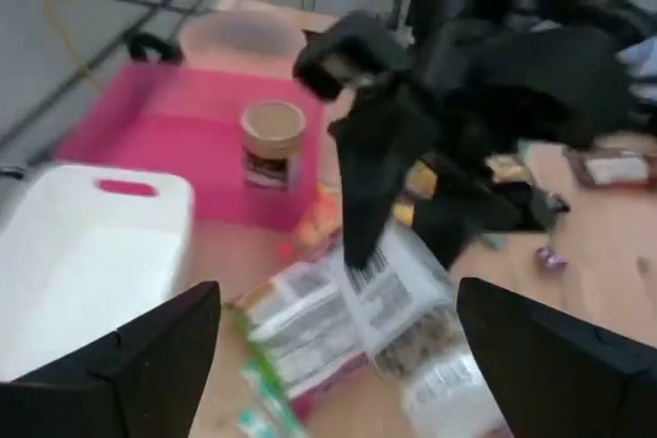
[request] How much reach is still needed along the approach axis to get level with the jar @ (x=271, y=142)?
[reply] 256 millimeters.
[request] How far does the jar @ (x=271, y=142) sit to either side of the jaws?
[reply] Left: 36 millimeters.
